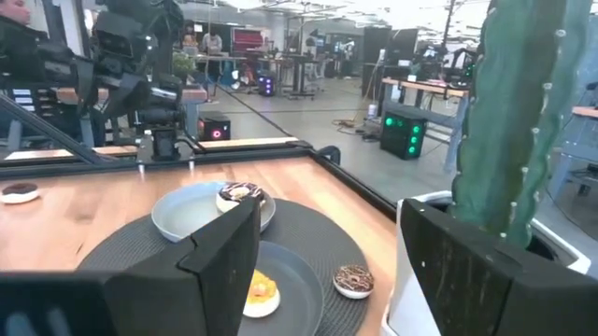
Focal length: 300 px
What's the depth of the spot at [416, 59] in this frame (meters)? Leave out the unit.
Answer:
3.36
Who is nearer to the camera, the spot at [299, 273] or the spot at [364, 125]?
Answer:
spot at [299, 273]
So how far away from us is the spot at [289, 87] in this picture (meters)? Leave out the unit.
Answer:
4.52
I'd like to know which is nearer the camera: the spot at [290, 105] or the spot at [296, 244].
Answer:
spot at [296, 244]
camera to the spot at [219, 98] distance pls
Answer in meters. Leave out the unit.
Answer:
4.14
